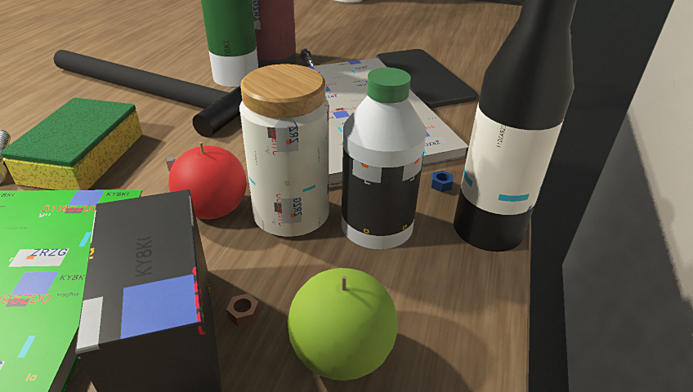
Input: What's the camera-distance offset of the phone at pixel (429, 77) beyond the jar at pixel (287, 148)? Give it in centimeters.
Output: 29.3 centimetres
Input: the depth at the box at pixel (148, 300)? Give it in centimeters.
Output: 25.4 centimetres
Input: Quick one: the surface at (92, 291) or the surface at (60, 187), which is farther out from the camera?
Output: The surface at (60, 187)
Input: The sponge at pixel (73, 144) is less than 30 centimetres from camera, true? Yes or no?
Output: No
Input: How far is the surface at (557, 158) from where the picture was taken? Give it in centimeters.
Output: 166.7 centimetres
